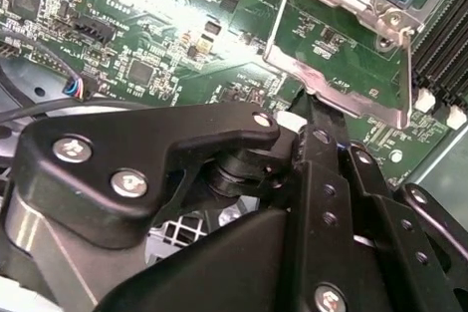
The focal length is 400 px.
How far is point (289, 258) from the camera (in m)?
0.071
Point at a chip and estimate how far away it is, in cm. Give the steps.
Location: (25, 5)
Edges: (12, 0), (39, 9)
Size in pixels = sqrt((39 - 12)^2 + (9 - 0)^2) = 28 px
True size ≈ 1.2 cm
Distance from the camera = focal length * true size / size in pixels = 400 * 1.2 / 28 = 17.1 cm
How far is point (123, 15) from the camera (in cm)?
18.6
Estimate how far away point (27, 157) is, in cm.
6.4
